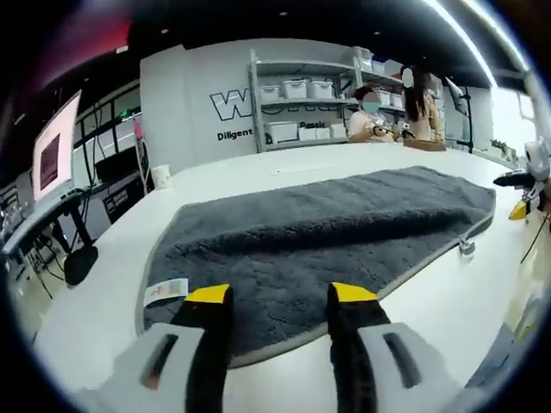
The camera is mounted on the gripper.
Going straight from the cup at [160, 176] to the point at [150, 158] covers seven feet.
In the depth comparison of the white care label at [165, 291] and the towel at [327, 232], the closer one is the white care label.
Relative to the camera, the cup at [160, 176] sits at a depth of two feet.
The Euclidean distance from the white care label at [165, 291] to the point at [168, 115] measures nine feet.
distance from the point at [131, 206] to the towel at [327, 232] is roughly eight feet
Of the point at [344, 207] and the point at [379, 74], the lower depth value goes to the point at [344, 207].
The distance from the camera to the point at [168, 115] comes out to seven feet.
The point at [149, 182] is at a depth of seven feet.
